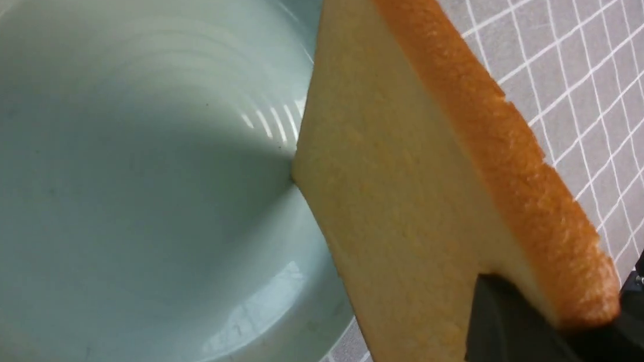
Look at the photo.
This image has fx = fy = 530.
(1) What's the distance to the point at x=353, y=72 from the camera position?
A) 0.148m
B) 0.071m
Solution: A) 0.148m
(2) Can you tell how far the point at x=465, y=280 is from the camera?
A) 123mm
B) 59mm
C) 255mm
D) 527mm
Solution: A) 123mm
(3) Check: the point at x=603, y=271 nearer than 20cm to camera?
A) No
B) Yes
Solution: B) Yes
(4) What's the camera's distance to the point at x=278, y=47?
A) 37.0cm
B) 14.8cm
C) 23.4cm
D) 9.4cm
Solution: C) 23.4cm
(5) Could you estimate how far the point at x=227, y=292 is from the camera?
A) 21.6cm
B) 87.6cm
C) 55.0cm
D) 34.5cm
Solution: A) 21.6cm
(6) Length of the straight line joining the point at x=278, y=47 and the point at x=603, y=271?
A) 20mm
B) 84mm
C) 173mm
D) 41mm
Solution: C) 173mm
